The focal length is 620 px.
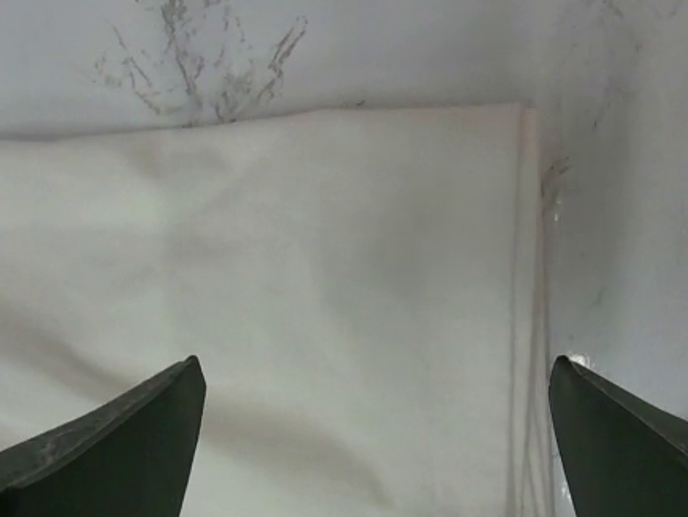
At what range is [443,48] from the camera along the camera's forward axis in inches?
7.41

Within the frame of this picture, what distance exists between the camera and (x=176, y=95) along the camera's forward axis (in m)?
0.21

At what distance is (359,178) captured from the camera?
0.661ft

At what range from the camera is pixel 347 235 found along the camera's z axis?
0.676 ft

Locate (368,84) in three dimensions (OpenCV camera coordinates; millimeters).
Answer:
(8, -54, 196)

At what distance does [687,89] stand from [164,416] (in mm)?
164

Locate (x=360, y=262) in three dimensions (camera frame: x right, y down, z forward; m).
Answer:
(0.006, 0.001, 0.207)

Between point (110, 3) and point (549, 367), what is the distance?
186mm

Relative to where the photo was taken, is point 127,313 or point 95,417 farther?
point 127,313

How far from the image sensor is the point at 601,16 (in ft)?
0.58

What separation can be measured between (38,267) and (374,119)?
138 mm

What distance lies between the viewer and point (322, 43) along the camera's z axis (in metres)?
0.20

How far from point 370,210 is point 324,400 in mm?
70

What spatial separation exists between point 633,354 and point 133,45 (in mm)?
191

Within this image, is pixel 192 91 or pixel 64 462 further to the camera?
pixel 192 91

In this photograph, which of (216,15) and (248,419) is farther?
(248,419)

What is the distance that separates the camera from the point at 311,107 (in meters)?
0.20

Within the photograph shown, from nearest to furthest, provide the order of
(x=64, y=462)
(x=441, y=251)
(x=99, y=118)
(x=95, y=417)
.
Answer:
(x=64, y=462) < (x=95, y=417) < (x=441, y=251) < (x=99, y=118)

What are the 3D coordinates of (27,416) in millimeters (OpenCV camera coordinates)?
(-126, 63, 250)

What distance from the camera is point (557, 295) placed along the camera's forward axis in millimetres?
193

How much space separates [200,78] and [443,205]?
0.293 feet

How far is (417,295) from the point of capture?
0.20m

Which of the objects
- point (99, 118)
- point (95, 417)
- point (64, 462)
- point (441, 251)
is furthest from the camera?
point (99, 118)
